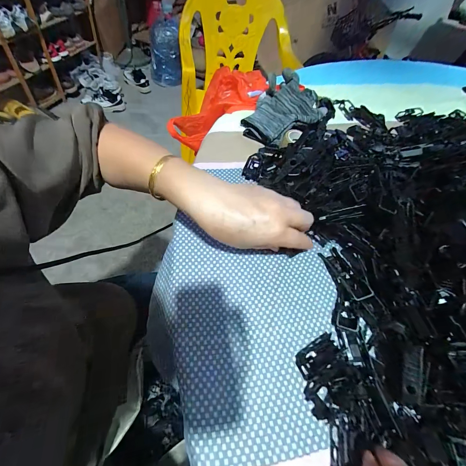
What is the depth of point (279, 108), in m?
0.380
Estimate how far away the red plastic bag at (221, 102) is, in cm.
46.5
